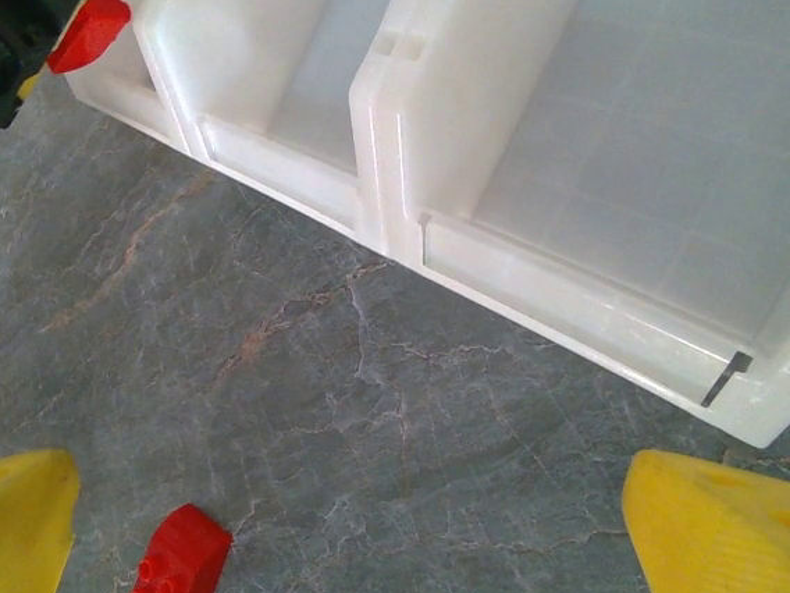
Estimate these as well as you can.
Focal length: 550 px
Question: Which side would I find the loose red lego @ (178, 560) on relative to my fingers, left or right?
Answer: Left

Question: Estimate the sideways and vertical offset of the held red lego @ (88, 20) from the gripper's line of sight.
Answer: Left: 4.1 in, up: 2.7 in

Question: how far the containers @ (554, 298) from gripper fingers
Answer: Roughly 3.8 in

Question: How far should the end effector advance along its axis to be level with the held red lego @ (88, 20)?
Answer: Roughly 6.5 in

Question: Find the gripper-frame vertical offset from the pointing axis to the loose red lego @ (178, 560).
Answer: Down: 5.9 in

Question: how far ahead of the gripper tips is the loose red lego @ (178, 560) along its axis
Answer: Roughly 3.7 in

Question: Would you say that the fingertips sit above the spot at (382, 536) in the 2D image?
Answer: Yes

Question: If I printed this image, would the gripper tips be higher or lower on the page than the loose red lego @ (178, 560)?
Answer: Higher

